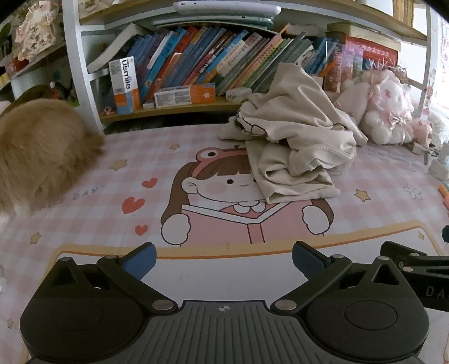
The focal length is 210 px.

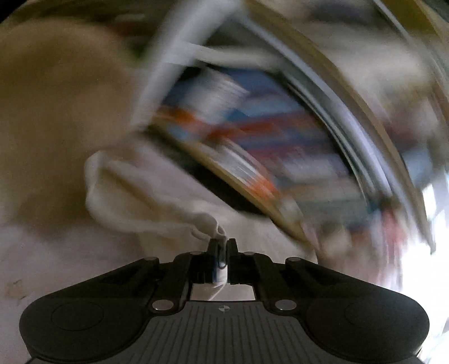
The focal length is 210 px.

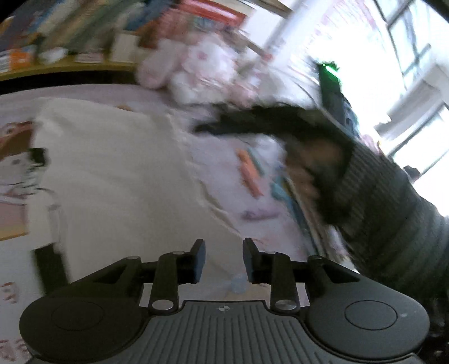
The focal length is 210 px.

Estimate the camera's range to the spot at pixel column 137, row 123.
13.7 inches

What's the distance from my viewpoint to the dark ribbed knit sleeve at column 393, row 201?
6.1 inches

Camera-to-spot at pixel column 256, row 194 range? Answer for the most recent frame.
14.9 inches

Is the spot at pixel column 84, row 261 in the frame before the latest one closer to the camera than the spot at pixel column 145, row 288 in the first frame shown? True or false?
false

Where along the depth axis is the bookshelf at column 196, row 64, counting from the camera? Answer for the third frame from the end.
17.4 inches

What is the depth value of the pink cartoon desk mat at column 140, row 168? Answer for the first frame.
12.9 inches

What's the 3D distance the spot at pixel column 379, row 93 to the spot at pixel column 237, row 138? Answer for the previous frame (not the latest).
13.4 inches

